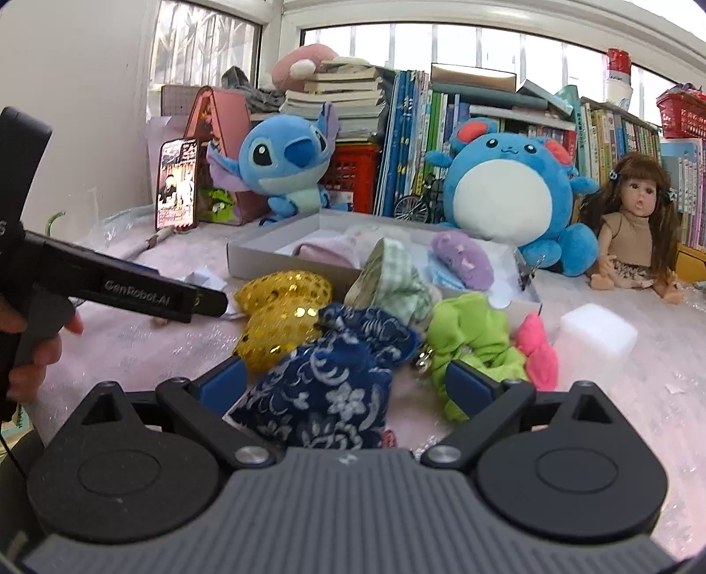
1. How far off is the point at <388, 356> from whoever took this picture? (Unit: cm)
Looks like 16.8 centimeters.
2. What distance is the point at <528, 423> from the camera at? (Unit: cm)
Close to 7.7 centimeters.
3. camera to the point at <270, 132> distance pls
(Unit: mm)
About 420 millimeters from the camera.
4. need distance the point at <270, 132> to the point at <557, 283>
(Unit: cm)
About 44.5 centimeters, straight-line.
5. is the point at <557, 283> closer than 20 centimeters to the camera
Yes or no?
No.
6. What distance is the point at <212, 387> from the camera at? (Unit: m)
Depth: 0.098 meters.
